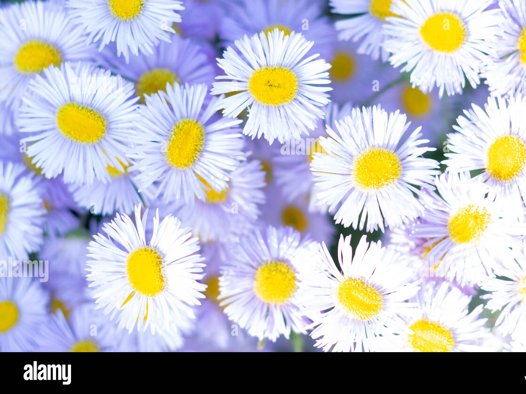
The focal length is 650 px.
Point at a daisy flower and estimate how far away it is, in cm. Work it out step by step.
Location: (145, 271)
Endpoints: (103, 226), (187, 317)
Size in the image = sqrt((187 - 103)**2 + (317 - 226)**2) = 124 px
Physical size ~ 3.3 cm
Distance = focal length * physical size / size in the image = 650 * 3.3 / 124 = 17.3 cm
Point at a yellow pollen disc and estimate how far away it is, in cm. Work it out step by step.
Location: (376, 168)
Endpoints: (353, 175), (399, 161)
Size in the image = sqrt((399 - 353)**2 + (175 - 161)**2) = 48 px
Physical size ~ 1.3 cm
Distance = focal length * physical size / size in the image = 650 * 1.3 / 48 = 17.6 cm
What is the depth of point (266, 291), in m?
0.186
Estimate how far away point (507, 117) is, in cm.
17.2
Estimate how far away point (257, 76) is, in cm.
17.0
